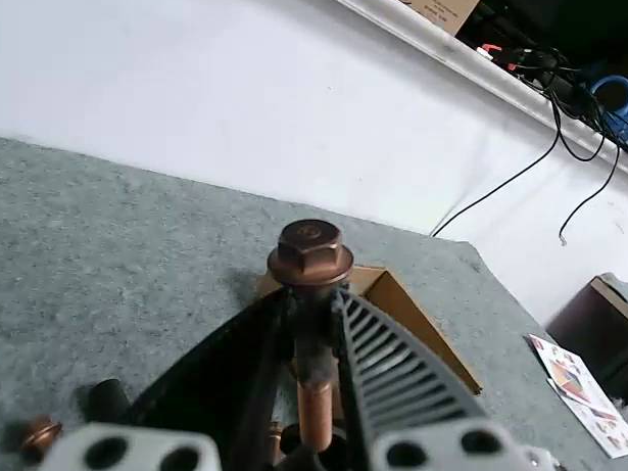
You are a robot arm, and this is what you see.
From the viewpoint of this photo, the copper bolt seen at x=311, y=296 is 111 mm away.
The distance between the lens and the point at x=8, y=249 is 320 mm.
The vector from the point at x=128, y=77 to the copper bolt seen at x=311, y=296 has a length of 397 mm.
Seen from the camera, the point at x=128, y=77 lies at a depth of 429 mm.
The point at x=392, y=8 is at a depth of 458 mm.
